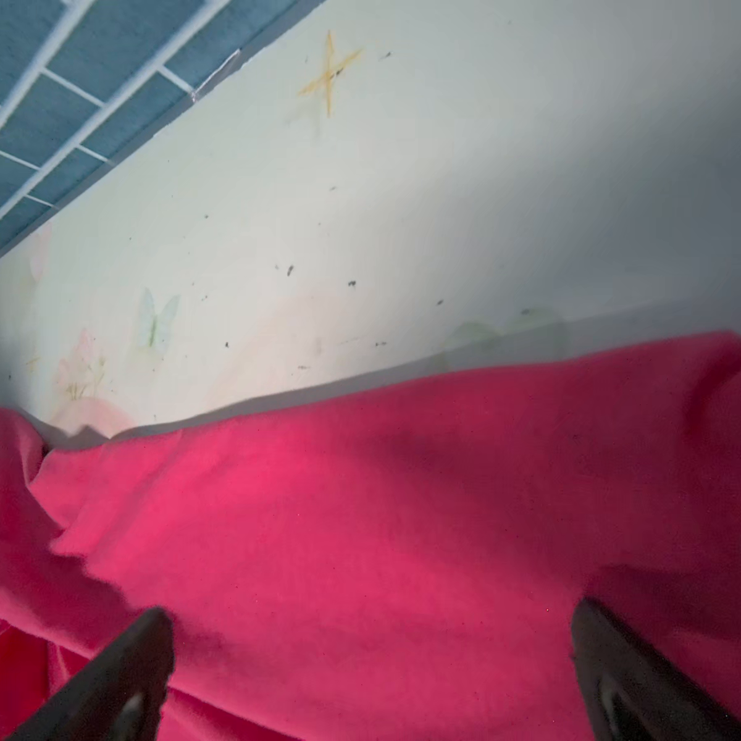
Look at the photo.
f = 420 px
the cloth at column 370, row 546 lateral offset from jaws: 3 mm right
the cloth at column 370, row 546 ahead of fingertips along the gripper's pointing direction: 28 mm
